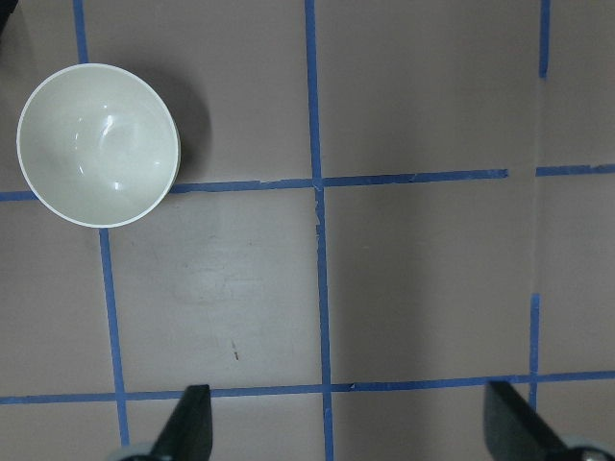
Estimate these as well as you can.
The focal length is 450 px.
How far do I shift left or right to line up with the bowl located at <99, 138>, in centimetres? -> left 23.9 centimetres
Compute the up-down displacement of the bowl located at <99, 138> from the gripper's pointing axis in the gripper frame. In centimetres, please. -> up 12.1 centimetres
How much more forward travel do the fingers need to be level with the bowl located at <99, 138>, in centimetres? -> approximately 32.8 centimetres
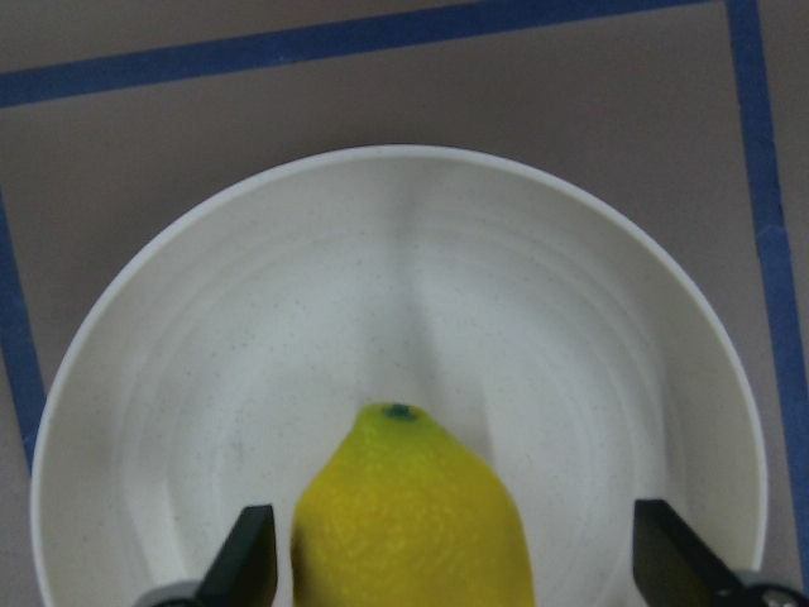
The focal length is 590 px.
How far do I shift left or right to line up with the round plate located at <456, 283>, in centimetres? -> right 0.3 centimetres
Compute the up-down displacement of the round plate located at <456, 283> from the gripper's pointing axis in the gripper frame. In centimetres, please. -> up 6.1 centimetres
How much more forward travel do the fingers need to be level with the round plate located at <456, 283>, in centimetres? -> approximately 2.1 centimetres
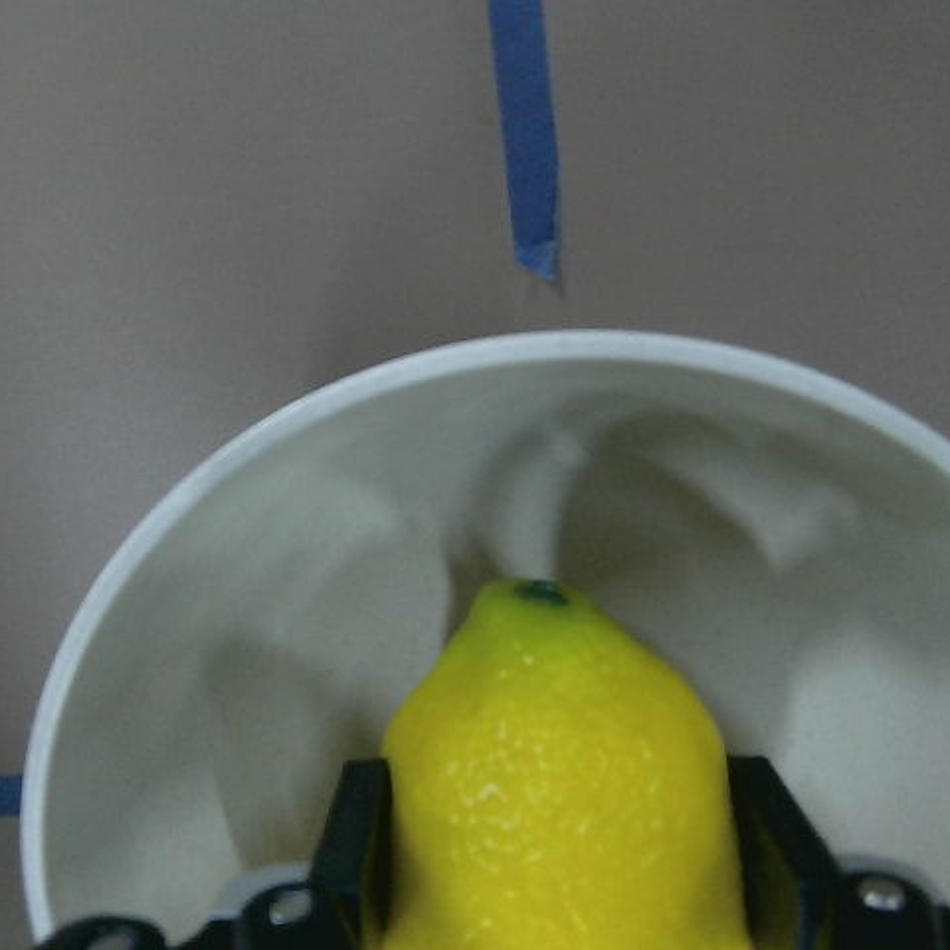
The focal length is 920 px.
How far do I shift left or right to line up with the bowl located at <885, 632>, in centimetres? -> right 5.7 centimetres
Compute the up-down displacement of the bowl located at <885, 632> from the gripper's pointing axis in the gripper frame. In centimetres, please. -> up 3.0 centimetres
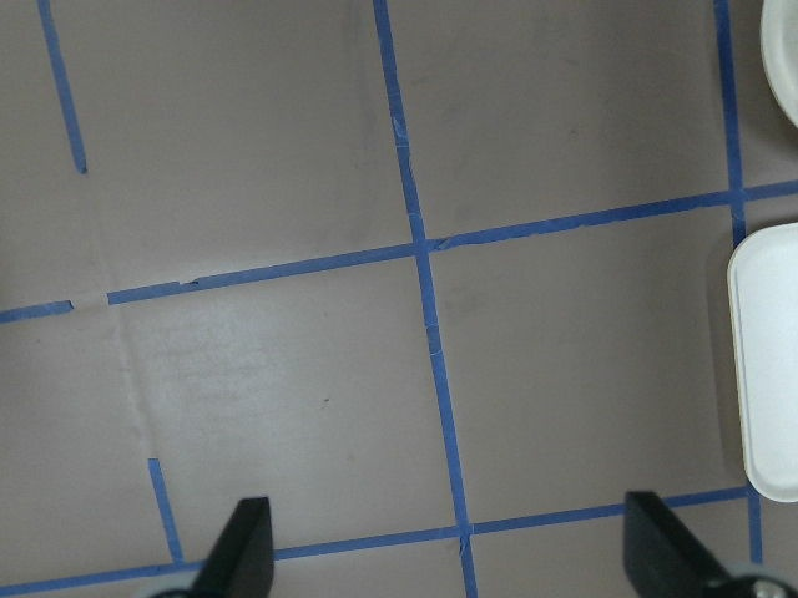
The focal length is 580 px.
How far do I shift left or right to line up with the round plate located at <779, 74>, in centimetres? -> right 25.1 centimetres
Compute the up-down displacement of the round plate located at <779, 74> from the gripper's pointing axis in the gripper frame. In centimetres, please. -> up 18.7 centimetres
